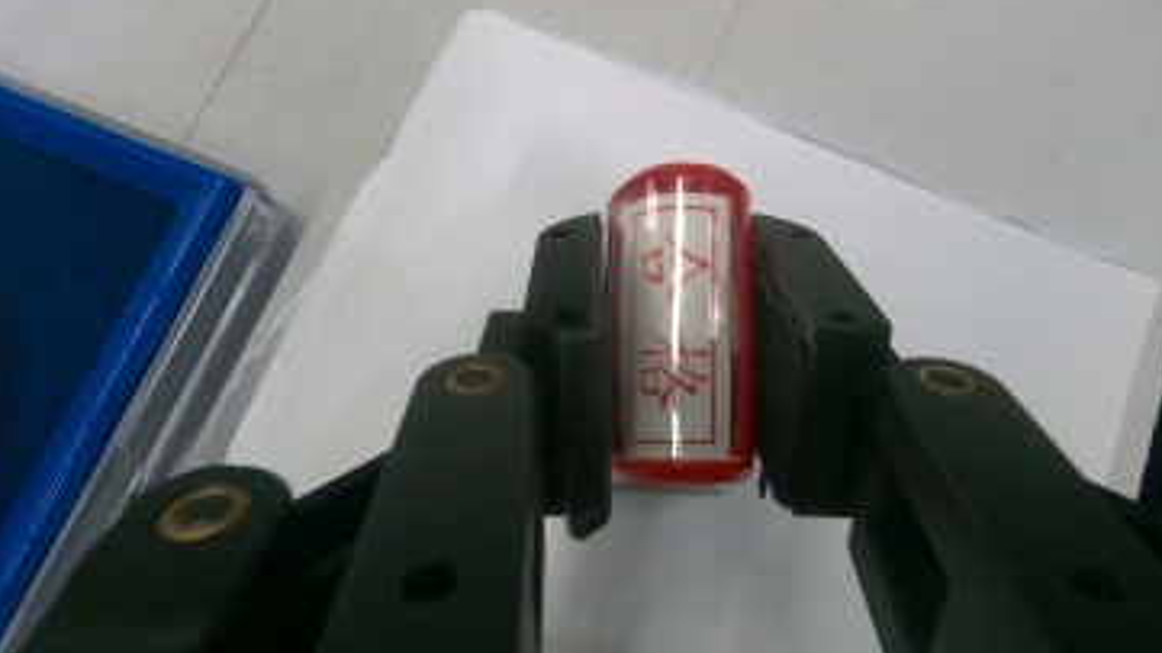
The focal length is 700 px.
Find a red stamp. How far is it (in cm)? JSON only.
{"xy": [677, 336], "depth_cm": 10.1}
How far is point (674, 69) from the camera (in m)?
0.146
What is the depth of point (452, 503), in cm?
6.2
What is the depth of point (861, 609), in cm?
12.6
